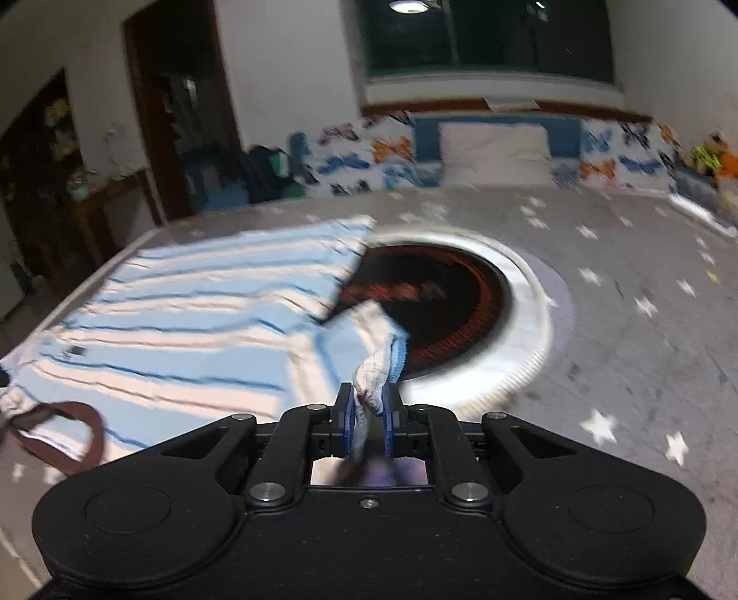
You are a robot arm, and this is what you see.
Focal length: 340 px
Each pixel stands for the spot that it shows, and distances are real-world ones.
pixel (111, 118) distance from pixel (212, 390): 2.94 meters
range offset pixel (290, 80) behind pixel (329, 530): 1.65 meters
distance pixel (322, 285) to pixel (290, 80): 1.96 meters
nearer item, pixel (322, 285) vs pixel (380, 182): Pixel (322, 285)
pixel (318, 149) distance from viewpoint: 1.67 meters
